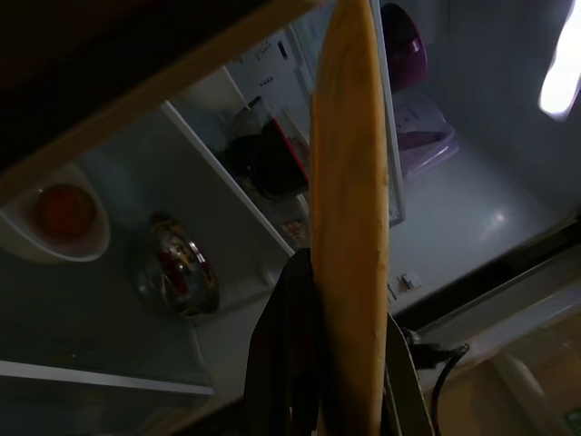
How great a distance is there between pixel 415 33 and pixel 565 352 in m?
0.433

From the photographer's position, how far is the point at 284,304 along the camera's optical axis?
7.7 centimetres

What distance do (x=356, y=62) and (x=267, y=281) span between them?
1.940 feet

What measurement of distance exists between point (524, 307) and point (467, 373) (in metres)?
0.120

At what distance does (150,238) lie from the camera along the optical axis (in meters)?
0.545

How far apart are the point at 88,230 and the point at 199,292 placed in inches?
8.42

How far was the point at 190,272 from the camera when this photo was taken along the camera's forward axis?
592 mm

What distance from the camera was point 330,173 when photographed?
7.1 centimetres

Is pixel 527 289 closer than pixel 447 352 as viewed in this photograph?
No

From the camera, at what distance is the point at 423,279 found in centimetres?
57.2

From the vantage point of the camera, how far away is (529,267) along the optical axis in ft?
1.758

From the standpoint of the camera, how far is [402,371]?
0.066m

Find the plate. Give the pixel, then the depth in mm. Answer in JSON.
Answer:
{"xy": [349, 228], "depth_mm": 62}

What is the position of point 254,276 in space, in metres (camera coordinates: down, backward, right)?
(0.105, -0.646, -0.072)

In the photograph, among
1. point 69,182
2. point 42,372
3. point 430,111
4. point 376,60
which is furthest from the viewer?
point 430,111

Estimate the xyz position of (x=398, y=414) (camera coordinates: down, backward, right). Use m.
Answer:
(0.033, -0.061, 0.017)

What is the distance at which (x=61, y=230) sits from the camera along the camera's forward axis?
401 millimetres

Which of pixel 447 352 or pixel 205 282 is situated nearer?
pixel 447 352
